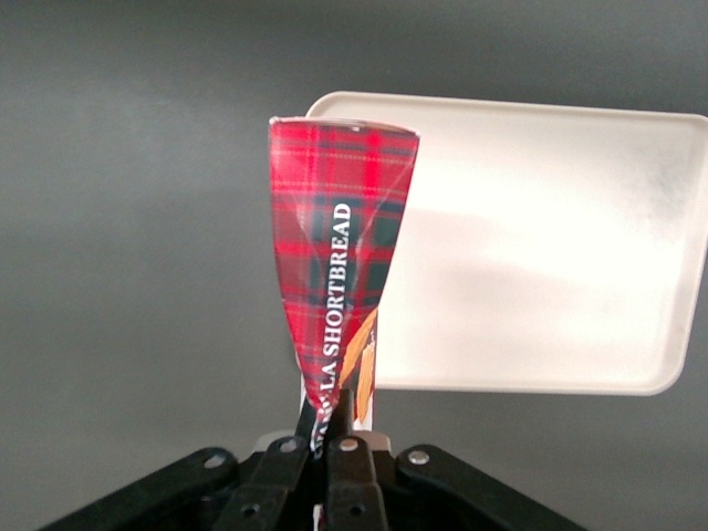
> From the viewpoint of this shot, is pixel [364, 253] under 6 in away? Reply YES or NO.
YES
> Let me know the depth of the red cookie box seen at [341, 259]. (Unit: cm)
11.5 cm
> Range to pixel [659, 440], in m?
0.451 m
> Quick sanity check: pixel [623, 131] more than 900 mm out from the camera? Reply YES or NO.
NO
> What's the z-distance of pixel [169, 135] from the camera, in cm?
38.1 cm
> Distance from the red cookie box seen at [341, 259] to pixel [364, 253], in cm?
0.6 cm
